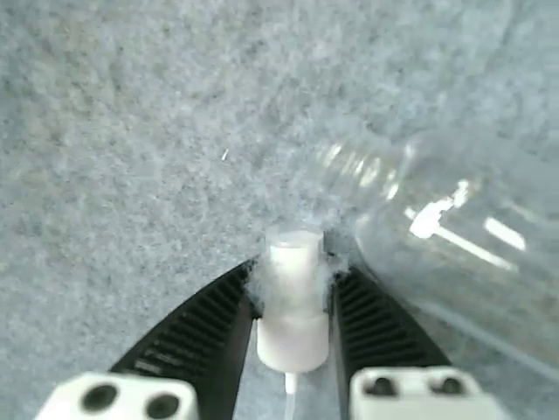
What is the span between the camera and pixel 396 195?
101mm

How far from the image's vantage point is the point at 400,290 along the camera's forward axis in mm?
113

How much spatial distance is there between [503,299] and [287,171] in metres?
0.072

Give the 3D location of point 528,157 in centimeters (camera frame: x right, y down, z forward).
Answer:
(6.0, -1.3, 9.5)

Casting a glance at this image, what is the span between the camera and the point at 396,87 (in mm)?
90

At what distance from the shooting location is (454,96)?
91 mm

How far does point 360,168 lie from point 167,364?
6.4 cm

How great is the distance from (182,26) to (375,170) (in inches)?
2.18

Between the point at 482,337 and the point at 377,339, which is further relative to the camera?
the point at 482,337

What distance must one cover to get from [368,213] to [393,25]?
4.4 cm

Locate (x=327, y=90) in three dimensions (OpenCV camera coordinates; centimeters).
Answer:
(1.1, -2.7, 9.1)

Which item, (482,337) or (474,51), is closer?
(474,51)

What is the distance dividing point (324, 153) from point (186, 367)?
0.059 metres

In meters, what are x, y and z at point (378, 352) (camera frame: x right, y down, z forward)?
(0.023, 0.032, 0.090)

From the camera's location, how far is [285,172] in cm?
9.9

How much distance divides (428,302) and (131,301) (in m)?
0.087

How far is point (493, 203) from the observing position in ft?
0.330

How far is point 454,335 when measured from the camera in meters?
0.119

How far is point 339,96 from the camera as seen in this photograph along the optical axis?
9.1 cm

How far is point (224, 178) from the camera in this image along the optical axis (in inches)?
3.97

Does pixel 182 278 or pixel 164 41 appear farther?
pixel 182 278
